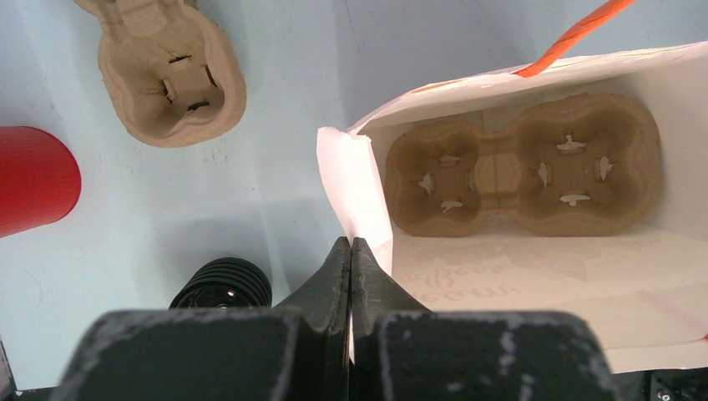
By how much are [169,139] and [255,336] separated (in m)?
0.316

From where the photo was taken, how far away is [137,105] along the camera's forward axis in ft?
1.001

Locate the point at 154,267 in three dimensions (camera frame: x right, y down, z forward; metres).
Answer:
(-0.228, 0.074, 0.402)

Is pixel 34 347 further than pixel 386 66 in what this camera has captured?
Yes

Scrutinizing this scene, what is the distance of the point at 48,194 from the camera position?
34.3cm

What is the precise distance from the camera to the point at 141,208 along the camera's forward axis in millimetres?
390

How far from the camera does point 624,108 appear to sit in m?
0.227

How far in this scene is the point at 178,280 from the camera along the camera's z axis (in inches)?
15.97

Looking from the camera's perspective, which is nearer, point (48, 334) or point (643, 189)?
point (643, 189)

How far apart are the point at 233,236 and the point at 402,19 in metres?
0.289

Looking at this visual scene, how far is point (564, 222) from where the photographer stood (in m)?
0.260

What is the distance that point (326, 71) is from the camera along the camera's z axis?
366 millimetres

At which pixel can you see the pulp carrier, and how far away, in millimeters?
(518, 167), 273 millimeters

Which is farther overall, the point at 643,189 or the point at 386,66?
the point at 386,66

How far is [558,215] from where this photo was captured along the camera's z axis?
26.3 centimetres

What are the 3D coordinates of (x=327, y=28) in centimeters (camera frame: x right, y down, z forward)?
(-2.8, -17.4, 35.8)

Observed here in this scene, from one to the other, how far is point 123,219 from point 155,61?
17.7cm

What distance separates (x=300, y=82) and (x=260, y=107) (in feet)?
0.161
